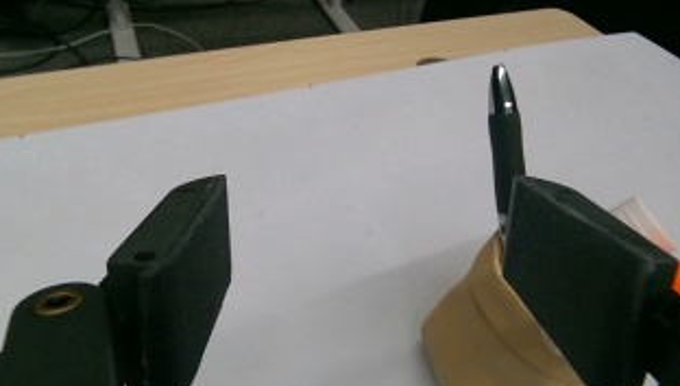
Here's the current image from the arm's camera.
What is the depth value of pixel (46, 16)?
1.46 m.

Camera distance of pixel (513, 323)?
0.17 m.

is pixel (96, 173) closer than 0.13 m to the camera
No.

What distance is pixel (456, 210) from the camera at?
0.30 m.

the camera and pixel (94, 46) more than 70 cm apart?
Yes.

